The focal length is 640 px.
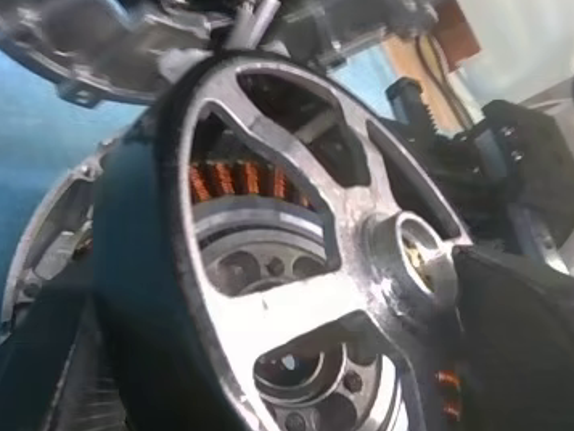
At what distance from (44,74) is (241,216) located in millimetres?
42

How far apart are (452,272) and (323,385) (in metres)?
0.026

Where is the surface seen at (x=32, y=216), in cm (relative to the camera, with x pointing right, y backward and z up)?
(-5.2, -12.7, 0.0)

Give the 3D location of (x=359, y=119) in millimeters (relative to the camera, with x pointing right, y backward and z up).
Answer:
(12, -109, 16)

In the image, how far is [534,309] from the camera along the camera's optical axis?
8.1 centimetres

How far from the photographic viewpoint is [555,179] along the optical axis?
8.11 inches

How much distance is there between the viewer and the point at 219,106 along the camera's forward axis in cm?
9.1

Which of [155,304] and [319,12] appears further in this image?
[319,12]

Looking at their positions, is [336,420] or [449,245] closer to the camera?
[336,420]

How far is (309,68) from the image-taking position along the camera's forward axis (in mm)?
109

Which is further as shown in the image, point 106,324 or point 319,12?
point 319,12

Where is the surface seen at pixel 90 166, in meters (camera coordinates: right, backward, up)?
(-0.037, -0.117, 0.009)

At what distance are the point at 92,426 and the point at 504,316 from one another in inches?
2.14

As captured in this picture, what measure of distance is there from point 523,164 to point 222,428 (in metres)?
0.168

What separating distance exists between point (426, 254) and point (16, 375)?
0.060m

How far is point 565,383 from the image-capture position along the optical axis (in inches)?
2.91

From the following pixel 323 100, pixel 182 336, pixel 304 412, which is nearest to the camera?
pixel 182 336

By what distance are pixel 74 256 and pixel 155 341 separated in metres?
0.051

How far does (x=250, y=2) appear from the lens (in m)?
0.104

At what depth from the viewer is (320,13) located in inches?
4.33

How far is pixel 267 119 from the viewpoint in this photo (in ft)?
0.326

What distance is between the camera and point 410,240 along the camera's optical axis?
0.096 metres

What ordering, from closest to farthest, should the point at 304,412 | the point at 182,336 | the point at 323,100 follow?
1. the point at 182,336
2. the point at 304,412
3. the point at 323,100
